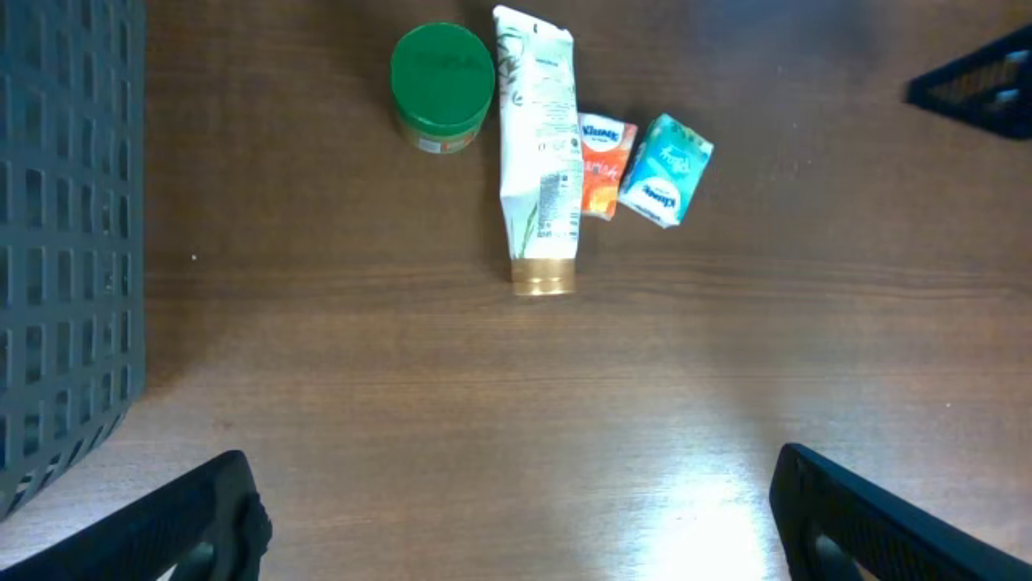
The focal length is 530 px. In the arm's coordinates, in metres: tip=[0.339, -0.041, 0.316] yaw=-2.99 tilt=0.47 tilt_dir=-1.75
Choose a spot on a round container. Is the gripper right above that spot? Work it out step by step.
Round container: pixel (442, 65)
Going straight down, the gripper lands at: (449, 329)
Error right in the image ≈ -0.009 m
Error up in the image ≈ 0.173 m
Image right, in the arm's axes = (cos(yaw), sin(yaw)) = (cos(-2.99), sin(-2.99)) = (-0.989, -0.151)
Image up, in the arm's axes = (-sin(yaw), cos(yaw)) = (0.151, -0.989)
Move = error right * image right + error up * image up = -0.009 * (-0.989, -0.151) + 0.173 * (0.151, -0.989) = (0.035, -0.170) m
Goal = tip + move = (0.339, -0.041) + (0.035, -0.170) = (0.374, -0.211) m
Distance to move = sqrt(0.035^2 + (-0.170)^2) = 0.174 m
Lined up (within 0.02 m)? 0.174 >= 0.02, so no
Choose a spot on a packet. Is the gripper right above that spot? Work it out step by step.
Packet: pixel (607, 134)
Going straight down, the gripper lands at: (449, 329)
Error right in the image ≈ 0.119 m
Error up in the image ≈ 0.154 m
Image right, in the arm's axes = (cos(yaw), sin(yaw)) = (cos(-2.99), sin(-2.99)) = (-0.989, -0.151)
Image up, in the arm's axes = (-sin(yaw), cos(yaw)) = (0.151, -0.989)
Move = error right * image right + error up * image up = 0.119 * (-0.989, -0.151) + 0.154 * (0.151, -0.989) = (-0.094, -0.170) m
Goal = tip + move = (0.339, -0.041) + (-0.094, -0.170) = (0.245, -0.211) m
Distance to move = sqrt((-0.094)^2 + (-0.170)^2) = 0.194 m
Lined up (within 0.02 m)? 0.194 >= 0.02, so no
